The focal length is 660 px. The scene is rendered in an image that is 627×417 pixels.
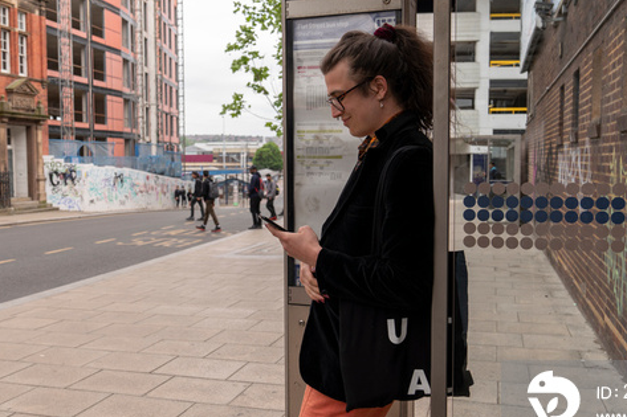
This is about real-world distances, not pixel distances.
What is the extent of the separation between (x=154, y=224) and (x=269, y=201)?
448 cm

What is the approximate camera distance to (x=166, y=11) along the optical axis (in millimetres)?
55808

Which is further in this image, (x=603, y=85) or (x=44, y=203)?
(x=44, y=203)

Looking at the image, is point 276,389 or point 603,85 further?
point 276,389

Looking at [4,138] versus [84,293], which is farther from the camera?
[4,138]

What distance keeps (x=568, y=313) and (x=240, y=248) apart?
39.5 ft

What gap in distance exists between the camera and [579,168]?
201cm

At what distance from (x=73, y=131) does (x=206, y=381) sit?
116 ft

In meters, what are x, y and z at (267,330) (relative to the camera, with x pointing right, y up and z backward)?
(-0.45, -1.17, -6.35)

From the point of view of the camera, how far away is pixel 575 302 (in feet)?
7.31

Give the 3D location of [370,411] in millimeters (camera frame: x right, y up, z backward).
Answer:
(161, -576, -1891)

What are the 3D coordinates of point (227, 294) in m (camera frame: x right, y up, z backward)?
(-1.09, -1.09, -8.35)

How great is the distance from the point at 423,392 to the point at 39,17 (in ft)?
104

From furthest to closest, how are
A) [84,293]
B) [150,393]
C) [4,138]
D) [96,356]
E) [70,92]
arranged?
[70,92] → [4,138] → [84,293] → [96,356] → [150,393]

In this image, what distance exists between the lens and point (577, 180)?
6.52 feet

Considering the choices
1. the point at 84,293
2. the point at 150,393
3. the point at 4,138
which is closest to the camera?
the point at 150,393

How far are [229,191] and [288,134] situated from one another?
46064 mm

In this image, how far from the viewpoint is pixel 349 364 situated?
5.86ft

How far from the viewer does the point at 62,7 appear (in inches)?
1441

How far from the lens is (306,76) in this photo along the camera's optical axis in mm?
2870

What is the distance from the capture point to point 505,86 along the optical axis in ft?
7.40

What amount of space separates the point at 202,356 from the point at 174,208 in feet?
115

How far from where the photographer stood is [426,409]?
170 inches
